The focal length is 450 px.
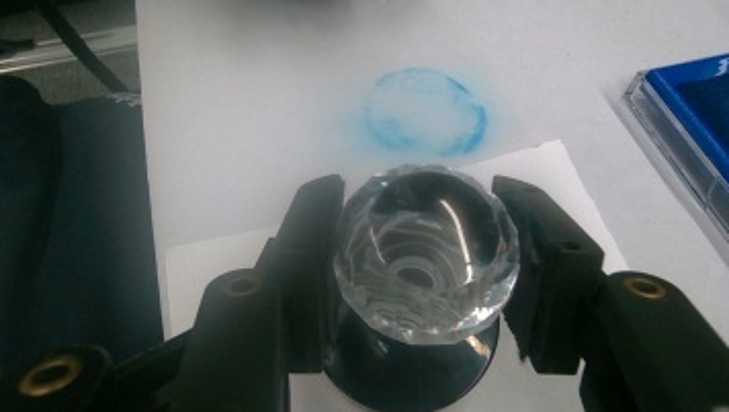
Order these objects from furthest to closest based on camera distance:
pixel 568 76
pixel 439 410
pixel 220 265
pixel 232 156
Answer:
pixel 568 76 → pixel 232 156 → pixel 220 265 → pixel 439 410

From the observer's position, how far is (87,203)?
0.186 metres

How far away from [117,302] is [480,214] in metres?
0.136

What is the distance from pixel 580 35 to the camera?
7.87 inches

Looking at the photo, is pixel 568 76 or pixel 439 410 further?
pixel 568 76

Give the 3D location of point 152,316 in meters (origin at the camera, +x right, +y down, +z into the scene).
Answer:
(-0.073, 0.038, 0.155)

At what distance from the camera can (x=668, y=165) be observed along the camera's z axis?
0.166 m

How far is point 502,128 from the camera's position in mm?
173

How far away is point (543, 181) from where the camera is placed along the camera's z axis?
0.161 meters

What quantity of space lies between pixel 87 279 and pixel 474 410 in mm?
142

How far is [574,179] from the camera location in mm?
162

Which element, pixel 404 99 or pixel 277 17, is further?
pixel 277 17

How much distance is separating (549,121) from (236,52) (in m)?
0.134

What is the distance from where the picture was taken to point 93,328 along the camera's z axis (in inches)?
6.12

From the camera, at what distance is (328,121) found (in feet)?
0.572

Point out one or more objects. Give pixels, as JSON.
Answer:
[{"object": "faceted clear-knobbed stamp", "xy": [424, 255]}]

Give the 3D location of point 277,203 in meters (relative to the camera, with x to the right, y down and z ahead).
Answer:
(-0.030, -0.001, 0.157)

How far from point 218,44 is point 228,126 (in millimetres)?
46
